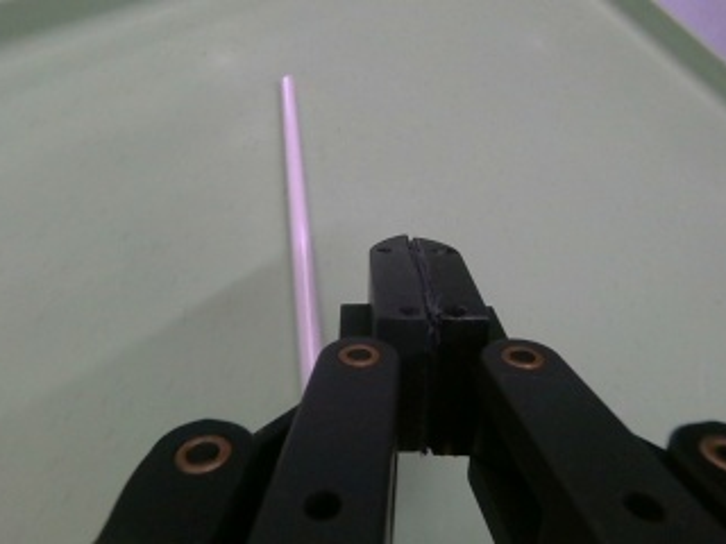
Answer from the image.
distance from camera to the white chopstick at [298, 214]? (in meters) 0.135m
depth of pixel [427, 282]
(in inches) 3.5in
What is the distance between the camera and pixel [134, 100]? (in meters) 0.136m
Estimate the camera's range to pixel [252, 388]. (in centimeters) 11.2cm
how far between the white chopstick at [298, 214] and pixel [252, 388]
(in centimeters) 4.9cm
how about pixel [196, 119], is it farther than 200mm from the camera no
